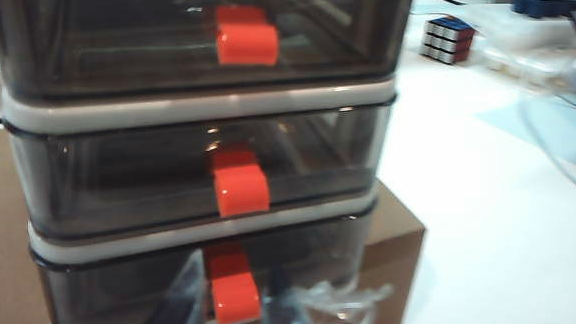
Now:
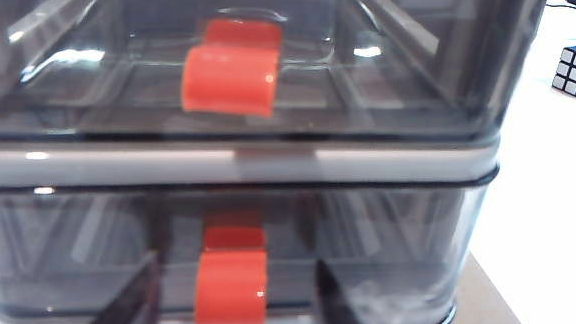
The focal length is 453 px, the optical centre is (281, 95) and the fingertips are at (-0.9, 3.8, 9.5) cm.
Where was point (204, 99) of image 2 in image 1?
[236, 54]
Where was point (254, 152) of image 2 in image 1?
[249, 94]
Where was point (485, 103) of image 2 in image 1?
[384, 54]
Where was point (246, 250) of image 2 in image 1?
[246, 165]
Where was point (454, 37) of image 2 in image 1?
[362, 13]
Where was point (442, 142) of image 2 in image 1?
[363, 79]
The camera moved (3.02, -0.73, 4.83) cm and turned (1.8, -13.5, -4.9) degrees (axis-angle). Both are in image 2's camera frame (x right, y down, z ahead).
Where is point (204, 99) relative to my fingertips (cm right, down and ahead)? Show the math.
Match in image 1: (236, 54)
Lens distortion: small
Corrected for the turn = (236, 54) rotated by (-1.8, 13.5, 4.9) degrees = (346, 69)
Disparity in x = 346 − 204 = 142 px
Pixels from centre = 346 − 281 = 65 px
Depth = (focal length × move right − pixels from centre × move ahead) / disparity = (453 × 3.02 − 65 × 4.83) / 142 = (1368.06 − 313.95) / 142 = 1054.11 / 142 = 7.4 cm
Right of the camera = (x − centre x) × depth / focal length = (204 − 281) × 7.4 / 453 = -1.3 cm
Down from the camera = (y − centre y) × depth / focal length = (99 − 95) × 7.4 / 453 = 0.1 cm
Offset = (right, down, depth) − fingertips = (-1.3, 0.1, 7.4) − (-0.9, 3.8, 9.5) = (-0.4, -3.7, -2.1) cm
Would the fingertips close on that exact spot? no
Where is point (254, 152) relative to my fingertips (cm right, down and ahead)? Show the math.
Match in image 1: (249, 94)
Lens distortion: small
Corrected for the turn = (249, 94) rotated by (-1.8, 13.5, 4.9) degrees = (356, 110)
Disparity in x = 356 − 254 = 102 px
Pixels from centre = 356 − 281 = 75 px
Depth = (focal length × move right − pixels from centre × move ahead) / disparity = (453 × 3.02 − 75 × 4.83) / 102 = (1368.06 − 362.25) / 102 = 1005.81 / 102 = 9.9 cm
Right of the camera = (x − centre x) × depth / focal length = (254 − 281) × 9.9 / 453 = -0.6 cm
Down from the camera = (y − centre y) × depth / focal length = (152 − 95) × 9.9 / 453 = 1.2 cm
Offset = (right, down, depth) − fingertips = (-0.6, 1.2, 9.9) − (-0.9, 3.8, 9.5) = (0.3, -2.6, 0.4) cm
Would the fingertips close on that exact spot? no
